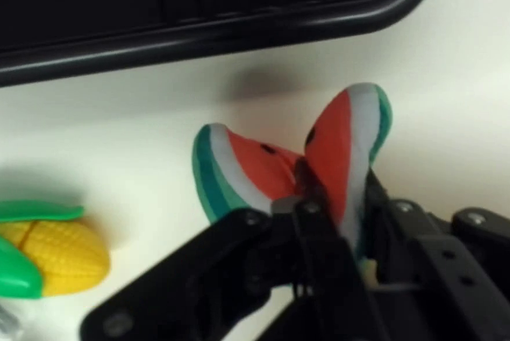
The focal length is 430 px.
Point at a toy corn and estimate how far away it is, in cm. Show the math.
Position in the image: (16, 248)
Edges: (17, 201), (17, 297)
Size in the image = 297 - 201 = 96 px
Real size ≈ 4.4 cm
Depth = focal length * real size / size in the image = 430 * 4.4 / 96 = 19.7 cm
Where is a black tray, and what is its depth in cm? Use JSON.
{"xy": [21, 3], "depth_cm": 20.0}
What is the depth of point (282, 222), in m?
0.129
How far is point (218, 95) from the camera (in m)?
0.212
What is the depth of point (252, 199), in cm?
15.6
